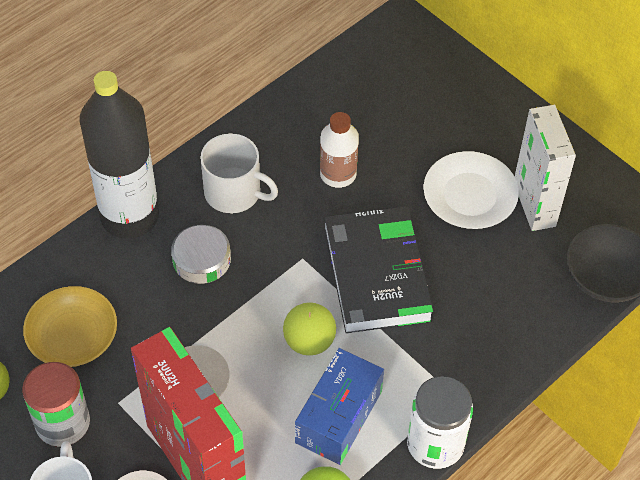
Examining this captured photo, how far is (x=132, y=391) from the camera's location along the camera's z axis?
6.245 ft

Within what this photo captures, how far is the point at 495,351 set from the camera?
1945 mm

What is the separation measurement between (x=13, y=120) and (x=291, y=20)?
0.727 meters

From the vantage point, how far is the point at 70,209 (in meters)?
3.117

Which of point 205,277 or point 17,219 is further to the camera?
point 17,219

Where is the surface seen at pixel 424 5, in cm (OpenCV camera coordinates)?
(17.4, -39.1, 230.1)

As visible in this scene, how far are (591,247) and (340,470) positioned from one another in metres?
0.528

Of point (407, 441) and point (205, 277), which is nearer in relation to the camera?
point (407, 441)

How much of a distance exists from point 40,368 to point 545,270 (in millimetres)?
739

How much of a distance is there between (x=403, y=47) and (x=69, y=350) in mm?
749

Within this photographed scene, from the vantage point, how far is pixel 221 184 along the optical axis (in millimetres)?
2010

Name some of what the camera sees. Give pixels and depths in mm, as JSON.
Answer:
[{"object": "bowl", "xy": [606, 262], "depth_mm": 2025}]

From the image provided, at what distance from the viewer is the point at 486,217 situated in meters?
2.059

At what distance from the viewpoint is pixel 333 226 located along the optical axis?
6.641 ft

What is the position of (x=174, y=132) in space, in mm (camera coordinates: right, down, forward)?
(-342, -252, 3242)

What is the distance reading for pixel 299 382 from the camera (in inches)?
75.36

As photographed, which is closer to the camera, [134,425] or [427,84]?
[134,425]

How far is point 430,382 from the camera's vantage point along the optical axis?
1.771m
